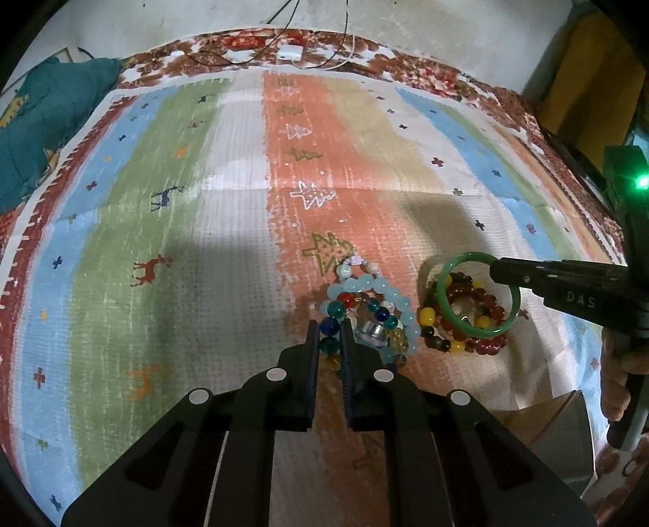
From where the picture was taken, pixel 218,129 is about 26.5 cm away.
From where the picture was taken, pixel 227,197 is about 20.4 cm away.
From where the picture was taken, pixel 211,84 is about 35.3 cm away.
